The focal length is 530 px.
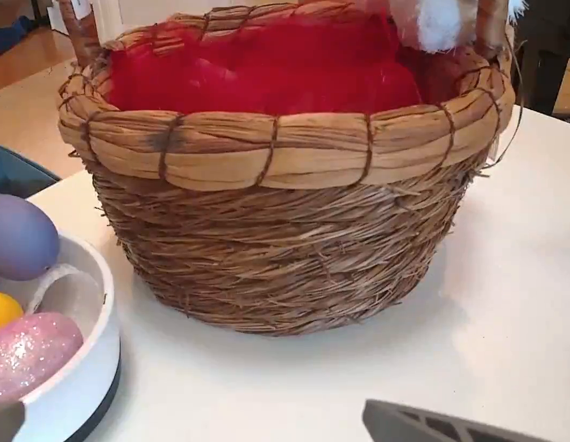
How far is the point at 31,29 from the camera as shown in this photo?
3.943 meters

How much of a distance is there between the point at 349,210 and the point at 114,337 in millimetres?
122

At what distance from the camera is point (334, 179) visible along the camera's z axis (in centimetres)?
20.8

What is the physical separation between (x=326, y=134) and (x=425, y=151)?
1.60 inches

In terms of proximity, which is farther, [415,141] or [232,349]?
[232,349]

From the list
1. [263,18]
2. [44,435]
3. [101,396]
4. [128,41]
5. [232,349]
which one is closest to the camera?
[44,435]

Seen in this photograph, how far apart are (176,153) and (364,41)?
18.8 cm

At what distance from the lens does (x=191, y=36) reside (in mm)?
347

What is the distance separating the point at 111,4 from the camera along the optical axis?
3.283 meters

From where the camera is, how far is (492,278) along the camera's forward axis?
327mm

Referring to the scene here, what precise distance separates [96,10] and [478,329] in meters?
3.617

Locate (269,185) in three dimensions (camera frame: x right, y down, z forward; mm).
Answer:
(-5, -14, 206)

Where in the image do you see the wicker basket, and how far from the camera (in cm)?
(278, 254), 23.7 cm

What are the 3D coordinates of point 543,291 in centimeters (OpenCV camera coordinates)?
(15.3, 4.0, 31.8)

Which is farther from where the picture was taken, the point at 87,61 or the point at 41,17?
the point at 41,17

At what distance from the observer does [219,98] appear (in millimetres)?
340

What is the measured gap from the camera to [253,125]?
204 mm

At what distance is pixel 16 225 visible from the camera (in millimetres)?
235
